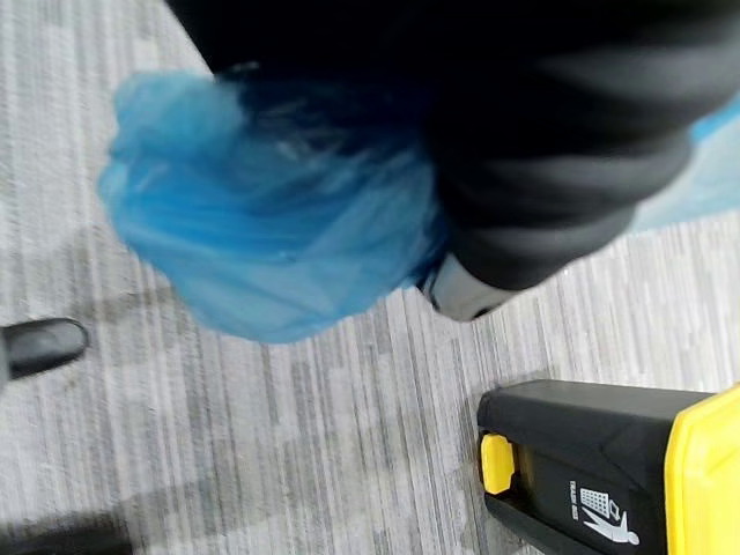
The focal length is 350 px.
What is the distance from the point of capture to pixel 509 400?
732mm

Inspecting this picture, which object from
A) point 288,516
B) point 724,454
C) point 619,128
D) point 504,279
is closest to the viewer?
point 619,128

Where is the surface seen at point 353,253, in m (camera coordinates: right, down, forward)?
(-0.008, -0.009, 0.094)

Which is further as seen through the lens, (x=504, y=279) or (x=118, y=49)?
(x=118, y=49)

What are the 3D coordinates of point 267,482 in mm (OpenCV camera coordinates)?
(-194, 333, 595)

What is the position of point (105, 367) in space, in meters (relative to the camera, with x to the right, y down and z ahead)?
(-0.409, 0.118, 0.517)

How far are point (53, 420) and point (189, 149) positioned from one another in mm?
627

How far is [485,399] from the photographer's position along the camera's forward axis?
79.8 centimetres

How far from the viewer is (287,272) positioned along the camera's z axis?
0.310ft

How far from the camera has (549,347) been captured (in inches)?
40.16

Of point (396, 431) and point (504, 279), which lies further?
point (396, 431)

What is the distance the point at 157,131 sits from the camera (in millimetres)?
72

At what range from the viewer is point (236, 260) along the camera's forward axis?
0.09m

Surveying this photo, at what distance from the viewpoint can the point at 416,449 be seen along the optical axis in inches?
29.27

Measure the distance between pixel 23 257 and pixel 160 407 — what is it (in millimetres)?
282

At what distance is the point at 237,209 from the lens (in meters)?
0.09

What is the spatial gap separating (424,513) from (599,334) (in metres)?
0.84

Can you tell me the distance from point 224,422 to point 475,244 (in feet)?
2.02

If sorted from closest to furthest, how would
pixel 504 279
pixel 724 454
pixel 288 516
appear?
pixel 504 279
pixel 724 454
pixel 288 516

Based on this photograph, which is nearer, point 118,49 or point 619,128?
point 619,128

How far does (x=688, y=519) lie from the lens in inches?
16.07

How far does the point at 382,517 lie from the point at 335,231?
0.76 m

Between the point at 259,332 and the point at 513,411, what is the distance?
0.72 metres
